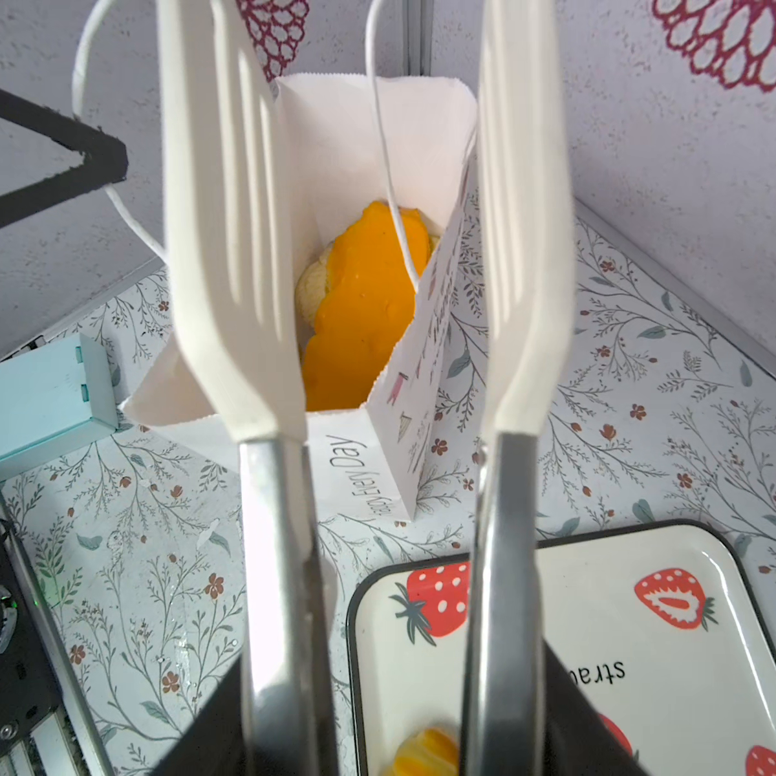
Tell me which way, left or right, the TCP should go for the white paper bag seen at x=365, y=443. left
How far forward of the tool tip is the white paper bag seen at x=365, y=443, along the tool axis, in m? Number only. 0.121
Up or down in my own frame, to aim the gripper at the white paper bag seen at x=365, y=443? down
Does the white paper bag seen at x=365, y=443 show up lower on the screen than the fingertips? no
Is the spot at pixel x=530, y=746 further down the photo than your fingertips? yes
